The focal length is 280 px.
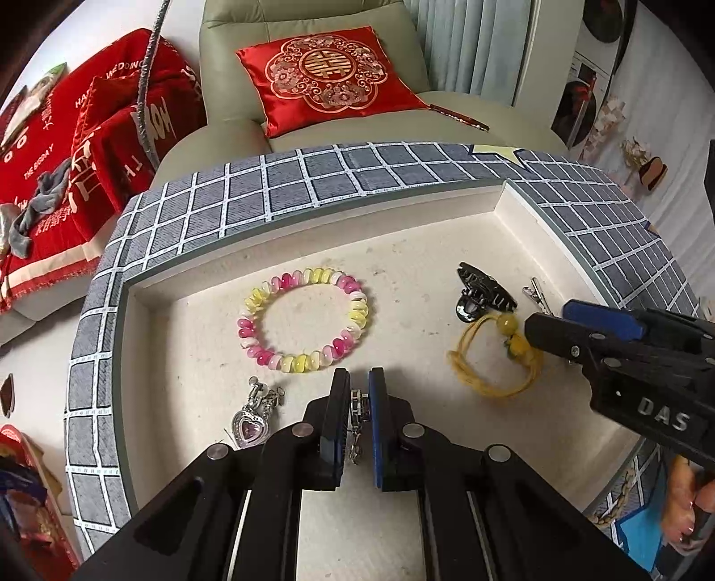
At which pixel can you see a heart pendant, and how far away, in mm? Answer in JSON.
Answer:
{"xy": [252, 421], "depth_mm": 115}

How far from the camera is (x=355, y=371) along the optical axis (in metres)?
0.136

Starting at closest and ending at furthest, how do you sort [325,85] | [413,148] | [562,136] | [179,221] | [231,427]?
[231,427], [179,221], [413,148], [325,85], [562,136]

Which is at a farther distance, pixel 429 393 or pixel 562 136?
pixel 562 136

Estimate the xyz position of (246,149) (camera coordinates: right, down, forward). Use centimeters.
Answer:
(-21.2, -29.0, 42.3)

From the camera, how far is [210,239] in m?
0.189

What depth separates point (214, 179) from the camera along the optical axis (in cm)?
23.7

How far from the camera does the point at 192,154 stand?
14.83 inches

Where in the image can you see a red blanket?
[64,153]

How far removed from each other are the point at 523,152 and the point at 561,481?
0.385 metres

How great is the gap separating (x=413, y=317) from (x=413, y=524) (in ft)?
0.362

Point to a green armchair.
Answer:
[313, 16]

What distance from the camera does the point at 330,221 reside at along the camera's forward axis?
162 mm

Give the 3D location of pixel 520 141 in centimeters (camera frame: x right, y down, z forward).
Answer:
(37.1, -38.1, 47.8)

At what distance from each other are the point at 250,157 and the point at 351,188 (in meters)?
0.132

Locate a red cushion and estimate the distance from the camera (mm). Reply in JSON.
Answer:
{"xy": [331, 75], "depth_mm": 496}

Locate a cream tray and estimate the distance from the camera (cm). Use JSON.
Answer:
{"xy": [313, 222], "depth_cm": 15.8}

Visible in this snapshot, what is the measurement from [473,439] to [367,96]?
712mm

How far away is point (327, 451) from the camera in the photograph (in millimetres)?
68

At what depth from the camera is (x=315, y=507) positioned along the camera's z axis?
10.0 cm

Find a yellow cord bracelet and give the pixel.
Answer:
[492,364]

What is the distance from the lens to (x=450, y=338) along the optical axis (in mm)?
146

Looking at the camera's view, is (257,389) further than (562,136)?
No
